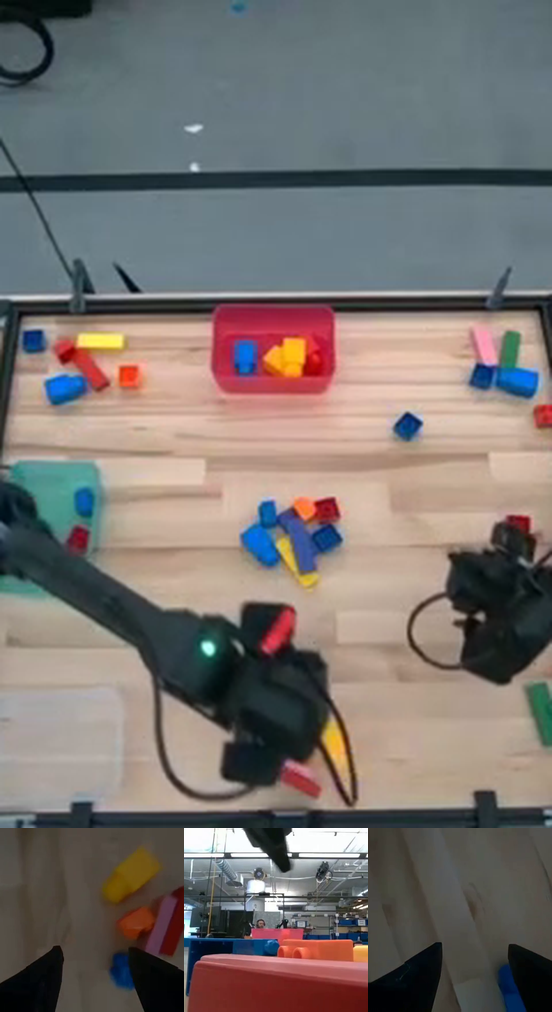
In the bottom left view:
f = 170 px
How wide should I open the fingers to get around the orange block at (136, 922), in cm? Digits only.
3.9

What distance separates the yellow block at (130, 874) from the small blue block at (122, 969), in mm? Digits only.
98

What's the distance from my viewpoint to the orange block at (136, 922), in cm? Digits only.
18.1

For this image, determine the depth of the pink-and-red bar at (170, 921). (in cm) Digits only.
18.5

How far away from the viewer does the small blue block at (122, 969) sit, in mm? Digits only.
176

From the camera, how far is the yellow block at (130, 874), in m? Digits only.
0.178

